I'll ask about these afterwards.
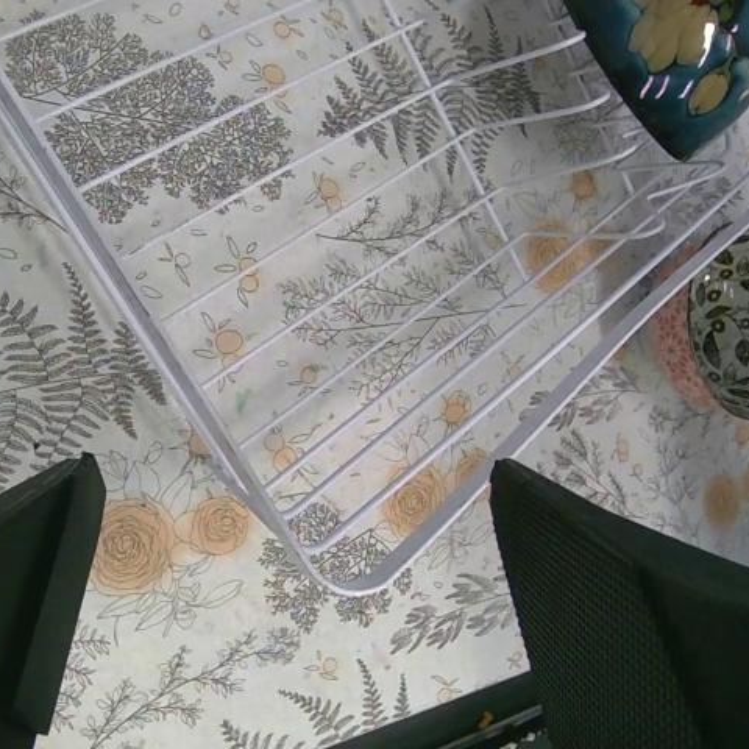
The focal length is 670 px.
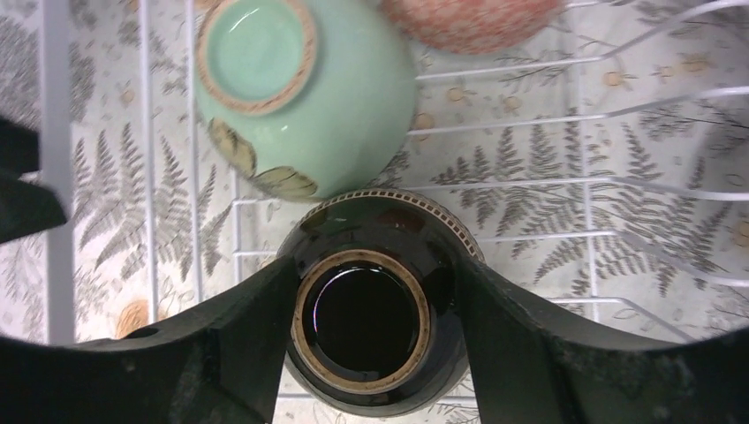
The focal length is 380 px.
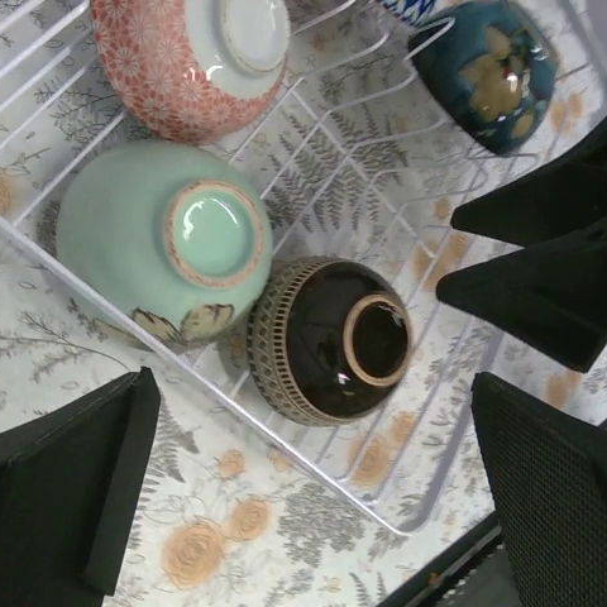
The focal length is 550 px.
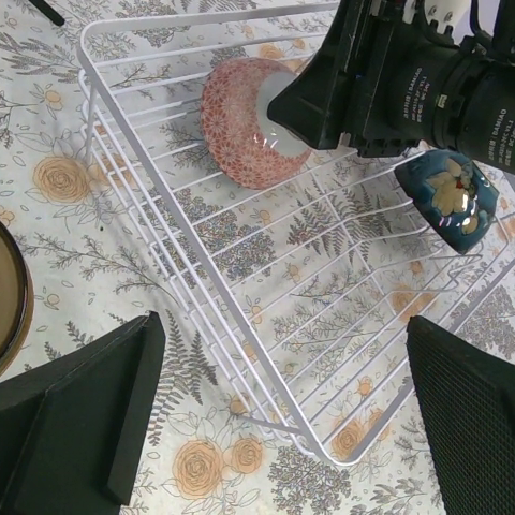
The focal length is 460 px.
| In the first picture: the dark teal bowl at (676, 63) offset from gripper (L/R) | 6.7 inches right. |
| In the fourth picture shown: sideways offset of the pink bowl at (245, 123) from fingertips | 1.3 inches left. |
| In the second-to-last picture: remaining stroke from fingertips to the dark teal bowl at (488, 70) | 10.8 inches. |
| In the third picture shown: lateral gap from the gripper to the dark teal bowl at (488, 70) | 4.6 inches right. |
